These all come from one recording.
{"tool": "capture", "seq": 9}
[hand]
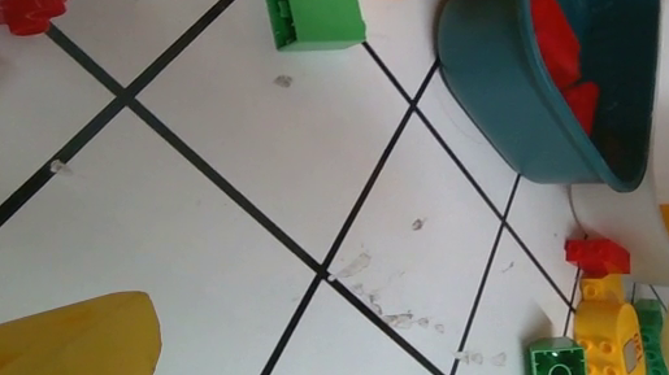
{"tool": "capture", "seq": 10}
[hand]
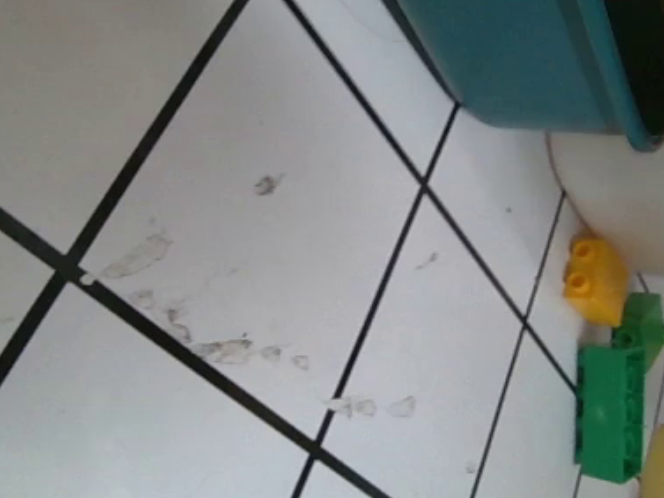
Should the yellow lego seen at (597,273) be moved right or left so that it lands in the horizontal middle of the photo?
left
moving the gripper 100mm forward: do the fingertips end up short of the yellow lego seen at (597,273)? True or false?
true
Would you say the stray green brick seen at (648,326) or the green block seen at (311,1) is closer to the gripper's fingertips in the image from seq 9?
the green block
